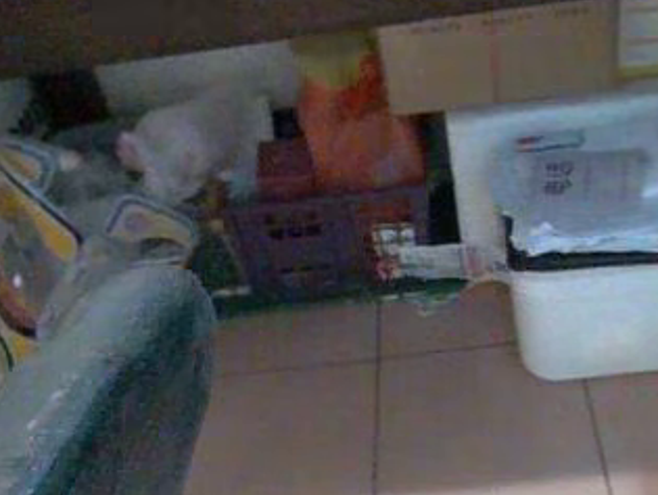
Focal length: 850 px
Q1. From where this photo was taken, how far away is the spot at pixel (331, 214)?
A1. ~48.2 inches.

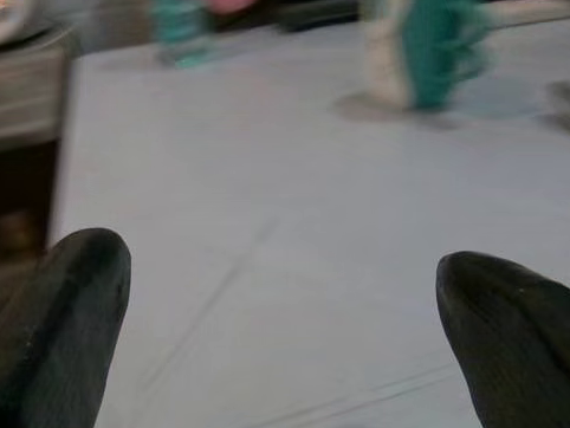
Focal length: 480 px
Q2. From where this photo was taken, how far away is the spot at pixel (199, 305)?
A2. ~8.1 inches.

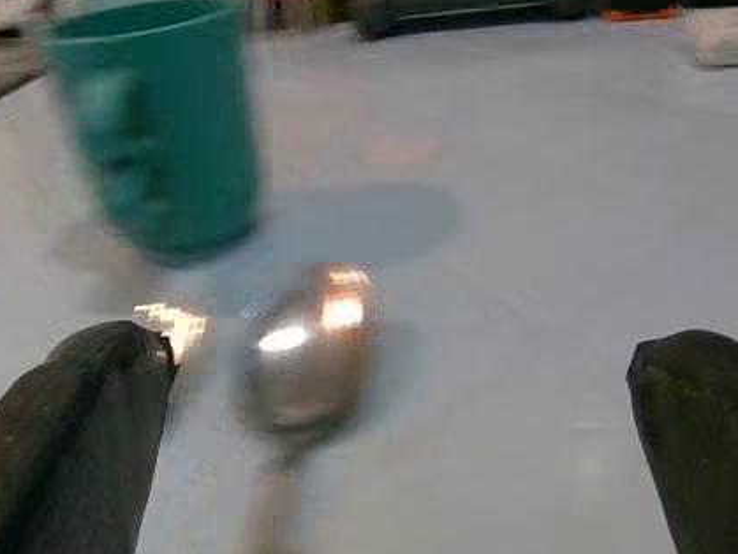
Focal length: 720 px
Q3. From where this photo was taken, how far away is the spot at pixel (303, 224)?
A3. ~12.5 inches.

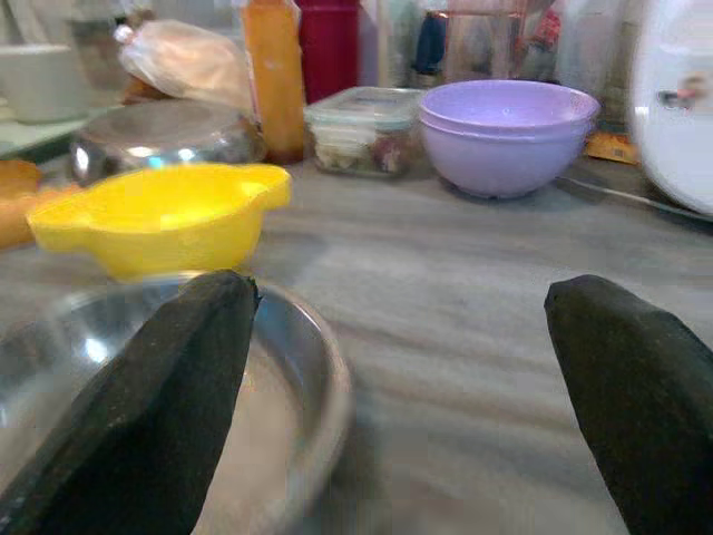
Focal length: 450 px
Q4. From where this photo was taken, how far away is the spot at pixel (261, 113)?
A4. ~17.7 inches.

